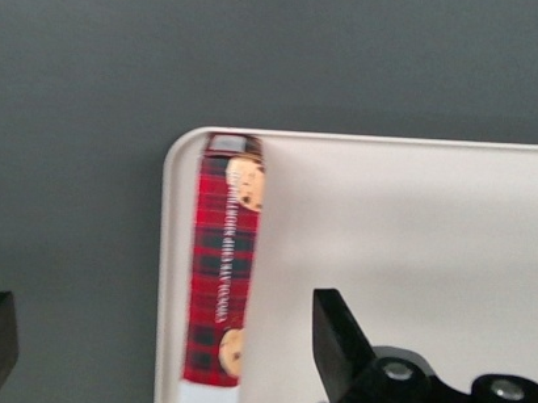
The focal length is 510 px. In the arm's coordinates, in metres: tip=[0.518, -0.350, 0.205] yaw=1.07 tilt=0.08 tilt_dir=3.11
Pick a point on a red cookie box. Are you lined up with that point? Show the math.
Red cookie box: pixel (223, 282)
Going straight down, the gripper lands at: (190, 171)
Error right in the image ≈ 0.023 m
Error up in the image ≈ -0.060 m
Image right, in the arm's axes = (cos(yaw), sin(yaw)) = (cos(1.07), sin(1.07)) = (0.480, 0.877)
Image up, in the arm's axes = (-sin(yaw), cos(yaw)) = (-0.877, 0.480)
Move = error right · image right + error up · image up = 0.023 · (0.480, 0.877) + (-0.060) · (-0.877, 0.480) = (0.064, -0.009) m
New position = tip + move = (0.518, -0.350) + (0.064, -0.009) = (0.582, -0.359) m
Length of the move = √(0.064² + (-0.009)²) = 0.065 m
Lined up (within 0.02 m)? 0.065 ≥ 0.02, so no
